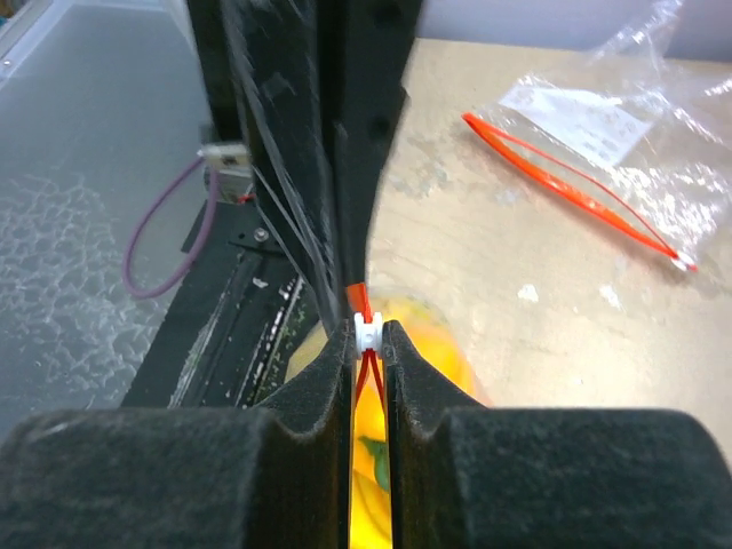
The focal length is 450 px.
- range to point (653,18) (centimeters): 41.5
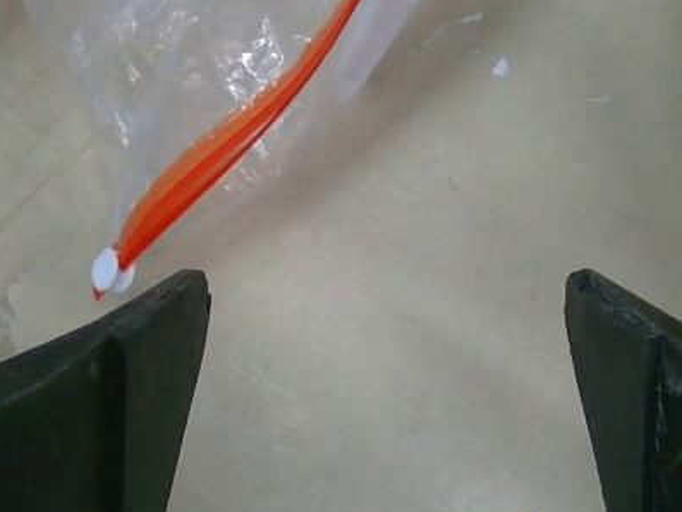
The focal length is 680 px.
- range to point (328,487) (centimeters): 26.2
